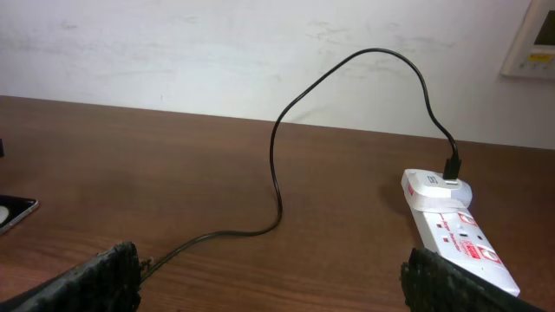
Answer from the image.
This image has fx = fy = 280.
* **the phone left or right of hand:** Left
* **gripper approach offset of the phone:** 21.7 centimetres
